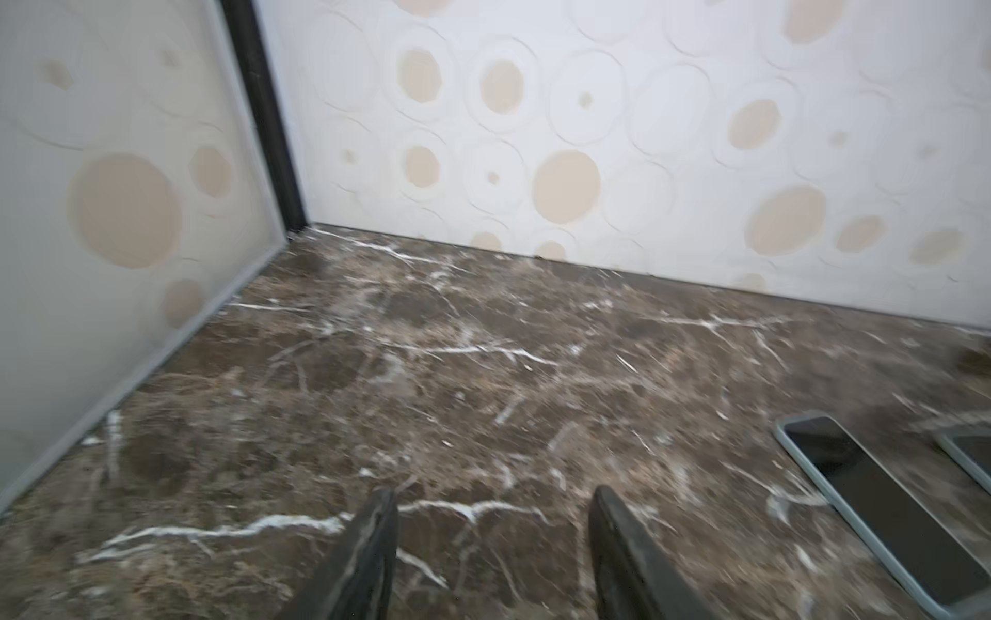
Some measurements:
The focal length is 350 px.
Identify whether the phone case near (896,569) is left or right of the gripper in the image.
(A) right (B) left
A
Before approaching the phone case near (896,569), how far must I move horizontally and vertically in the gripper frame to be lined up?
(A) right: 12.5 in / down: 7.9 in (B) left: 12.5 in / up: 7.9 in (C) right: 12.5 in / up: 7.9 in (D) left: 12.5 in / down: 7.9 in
A
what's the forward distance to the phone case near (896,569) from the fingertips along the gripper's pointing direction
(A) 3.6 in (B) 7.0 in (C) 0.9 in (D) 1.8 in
A
